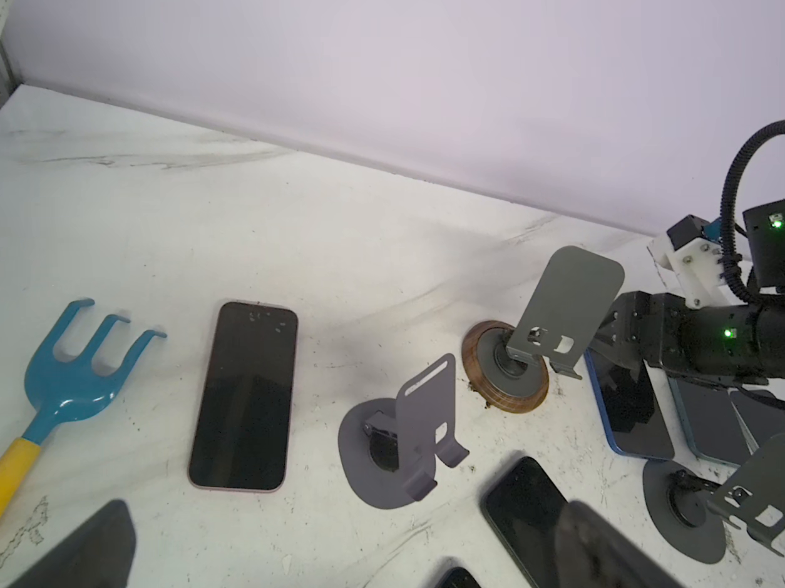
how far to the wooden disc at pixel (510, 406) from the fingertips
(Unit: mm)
348 mm
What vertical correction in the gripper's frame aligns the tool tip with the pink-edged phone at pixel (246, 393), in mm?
140 mm down
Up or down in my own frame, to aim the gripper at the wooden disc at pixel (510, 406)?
Down
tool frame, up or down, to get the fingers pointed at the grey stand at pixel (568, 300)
Down
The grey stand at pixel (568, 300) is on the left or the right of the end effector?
Right
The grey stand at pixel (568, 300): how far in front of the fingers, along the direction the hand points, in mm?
250 mm
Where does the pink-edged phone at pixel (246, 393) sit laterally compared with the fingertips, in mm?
85 mm to the left
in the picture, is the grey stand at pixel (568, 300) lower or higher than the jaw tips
Higher
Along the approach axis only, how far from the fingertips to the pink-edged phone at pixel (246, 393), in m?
0.208 m
